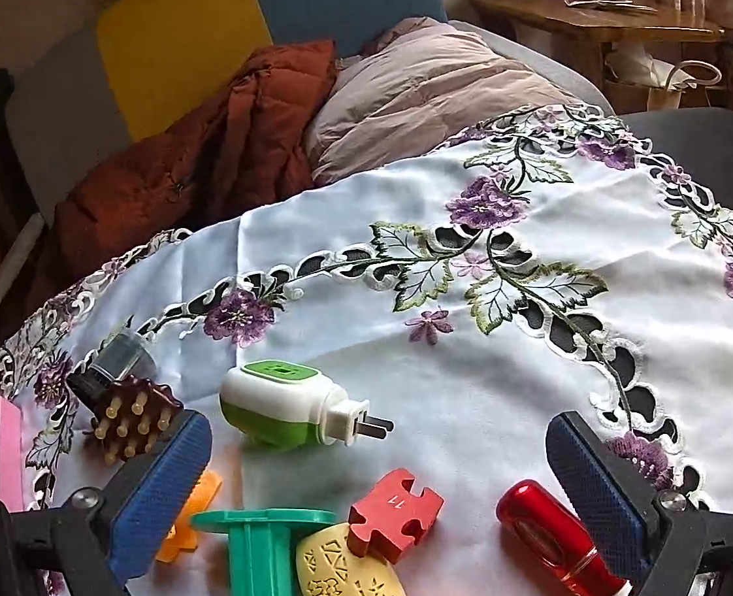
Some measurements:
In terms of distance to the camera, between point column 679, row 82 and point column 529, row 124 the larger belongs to point column 679, row 82.
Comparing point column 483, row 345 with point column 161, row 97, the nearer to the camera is point column 483, row 345.
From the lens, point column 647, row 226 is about 25 cm away.
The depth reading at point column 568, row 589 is 13 cm.
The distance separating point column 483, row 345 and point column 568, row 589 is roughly 15 cm.
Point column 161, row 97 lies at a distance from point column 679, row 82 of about 119 cm.
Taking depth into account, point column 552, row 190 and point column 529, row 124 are 14 cm apart.
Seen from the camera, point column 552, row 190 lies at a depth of 30 cm.
